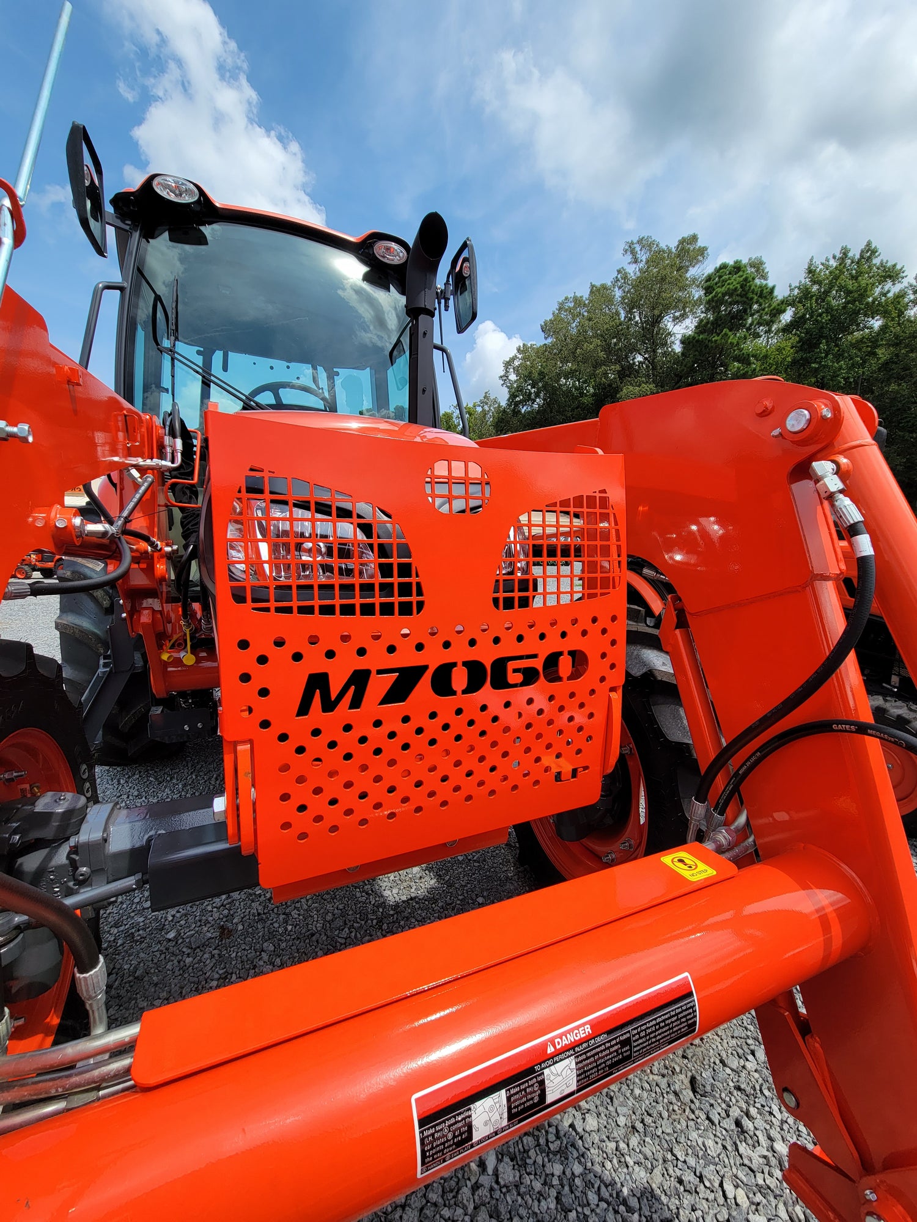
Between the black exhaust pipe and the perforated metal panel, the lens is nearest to the perforated metal panel.
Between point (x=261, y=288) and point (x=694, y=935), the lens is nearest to point (x=694, y=935).
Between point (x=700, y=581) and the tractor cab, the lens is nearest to point (x=700, y=581).
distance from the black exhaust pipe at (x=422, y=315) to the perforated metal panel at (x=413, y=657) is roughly 205 cm
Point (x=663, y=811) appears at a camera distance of 173 cm.
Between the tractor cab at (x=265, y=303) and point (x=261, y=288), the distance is 5 cm.
